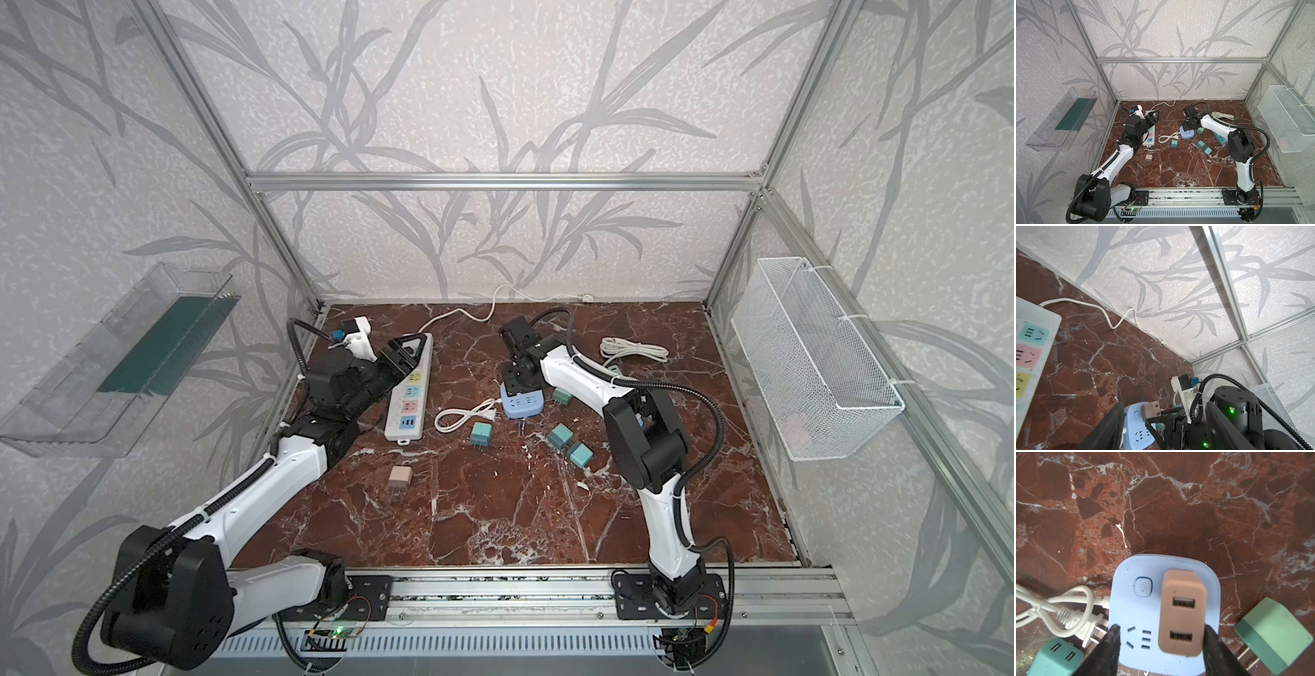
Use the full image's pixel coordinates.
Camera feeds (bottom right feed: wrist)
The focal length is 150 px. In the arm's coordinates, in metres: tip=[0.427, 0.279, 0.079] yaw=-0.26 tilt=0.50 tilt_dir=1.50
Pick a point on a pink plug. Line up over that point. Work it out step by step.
Pink plug: pixel (1182, 612)
Spot straight below the gripper: (1156, 631)
Error right in the image ≈ 0.015 m
Error up in the image ≈ 0.016 m
Image right, in the arm's axes = (cos(yaw), sin(yaw)) = (cos(-0.26), sin(-0.26)) = (0.966, -0.257)
Image up, in the arm's axes = (-sin(yaw), cos(yaw)) = (0.257, 0.966)
Move = error right · image right + error up · image up = 0.015 · (0.966, -0.257) + 0.016 · (0.257, 0.966) = (0.019, 0.012) m
Target = tip + move = (0.427, 0.279) + (0.019, 0.012) = (0.446, 0.291) m
Length of the move = √(0.019² + 0.012²) = 0.022 m
Lined up to begin with (within 0.02 m)? 0.022 ≥ 0.02, so no
